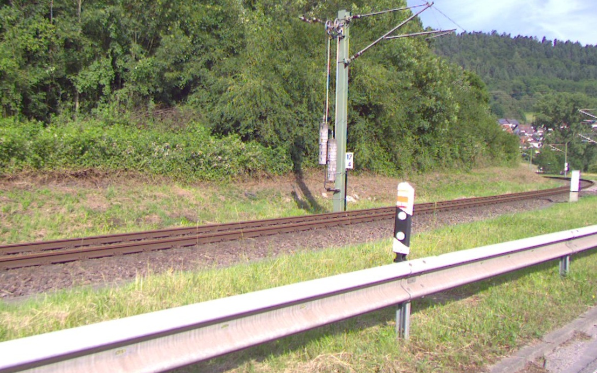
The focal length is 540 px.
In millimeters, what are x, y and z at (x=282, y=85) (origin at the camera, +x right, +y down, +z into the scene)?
(-950, -5538, 30573)

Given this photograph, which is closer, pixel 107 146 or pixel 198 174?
pixel 107 146

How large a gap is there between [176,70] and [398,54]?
16.3m

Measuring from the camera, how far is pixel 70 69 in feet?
105

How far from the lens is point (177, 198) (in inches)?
760

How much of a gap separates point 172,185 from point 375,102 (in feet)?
53.3

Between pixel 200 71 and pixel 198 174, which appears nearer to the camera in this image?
pixel 198 174

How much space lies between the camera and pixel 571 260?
8.56 meters

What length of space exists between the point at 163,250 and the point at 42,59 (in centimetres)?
2601

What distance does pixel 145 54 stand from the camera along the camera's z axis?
3132cm

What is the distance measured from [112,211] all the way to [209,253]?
8.30 meters

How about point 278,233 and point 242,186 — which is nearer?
point 278,233

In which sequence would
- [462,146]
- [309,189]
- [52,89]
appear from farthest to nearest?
[462,146] → [52,89] → [309,189]

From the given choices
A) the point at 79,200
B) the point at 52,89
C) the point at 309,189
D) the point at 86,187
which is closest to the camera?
the point at 79,200

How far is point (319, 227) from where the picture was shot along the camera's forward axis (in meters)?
13.1

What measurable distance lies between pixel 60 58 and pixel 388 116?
825 inches

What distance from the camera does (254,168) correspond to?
26121 millimetres

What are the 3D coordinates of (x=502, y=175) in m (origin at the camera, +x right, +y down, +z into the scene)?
(18.56, -1.03, 53.08)

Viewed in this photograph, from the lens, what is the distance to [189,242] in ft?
32.2

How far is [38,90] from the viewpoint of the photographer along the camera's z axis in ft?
101

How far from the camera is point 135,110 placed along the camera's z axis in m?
30.7

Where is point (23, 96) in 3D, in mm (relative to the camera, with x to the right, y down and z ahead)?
(-16629, -5213, 30252)

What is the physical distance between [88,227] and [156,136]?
960cm
